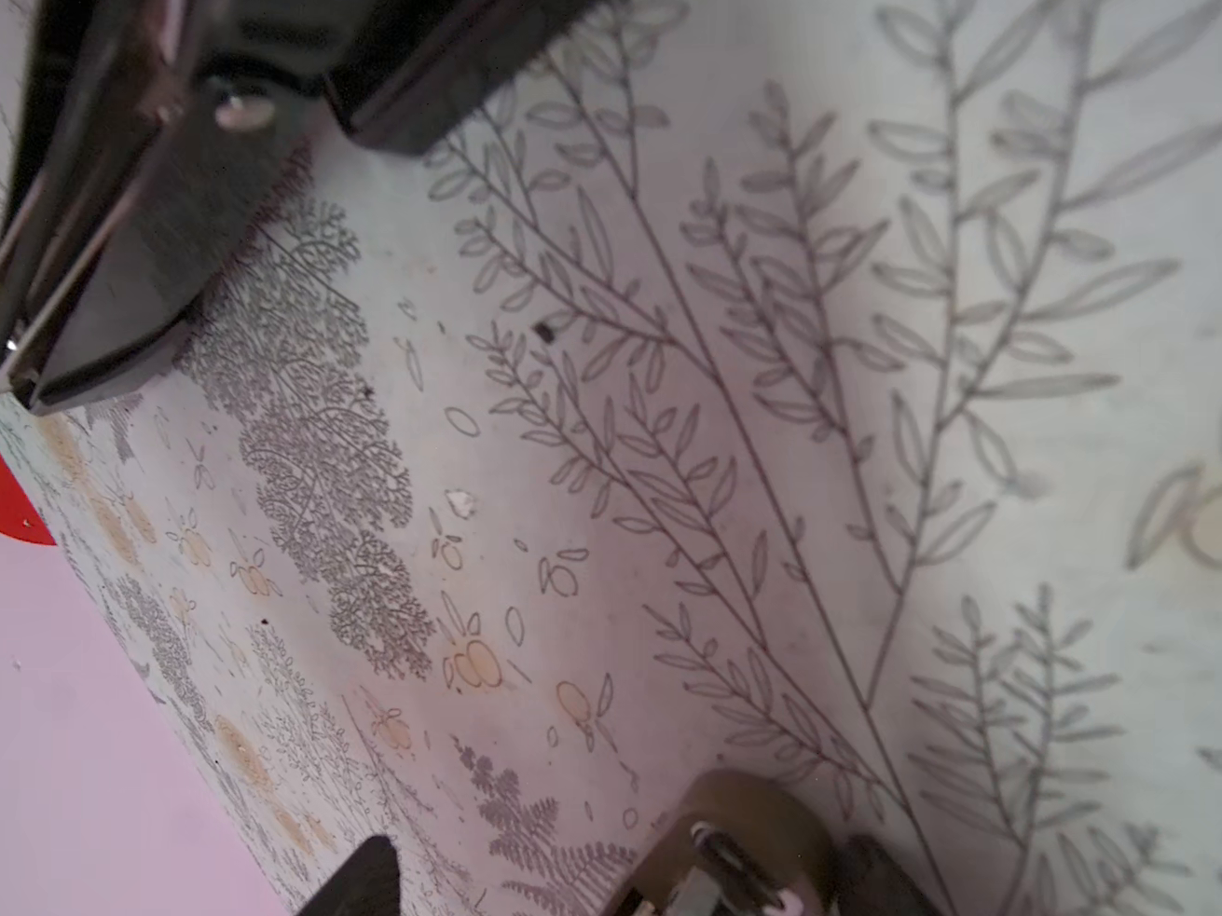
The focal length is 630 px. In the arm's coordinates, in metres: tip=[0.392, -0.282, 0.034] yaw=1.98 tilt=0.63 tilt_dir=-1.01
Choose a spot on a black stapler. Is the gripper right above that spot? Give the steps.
Black stapler: at (197, 27)
Spot straight below the gripper: (688, 766)
Gap right in the picture ≈ -0.044 m
Gap up in the picture ≈ 0.097 m
Picture right, in the arm's axes = (cos(yaw), sin(yaw)) = (cos(1.98), sin(1.98)) = (-0.398, 0.917)
Picture up, in the arm's axes = (-sin(yaw), cos(yaw)) = (-0.917, -0.398)
Move = gap right × picture right + gap up × picture up = -0.044 × (-0.398, 0.917) + 0.097 × (-0.917, -0.398) = (-0.071, -0.079) m
Target = tip + move = (0.392, -0.282) + (-0.071, -0.079) = (0.321, -0.361) m
Distance to move = √((-0.071)² + (-0.079)²) = 0.106 m
Lined up (within 0.02 m)? 0.106 ≥ 0.02, so no
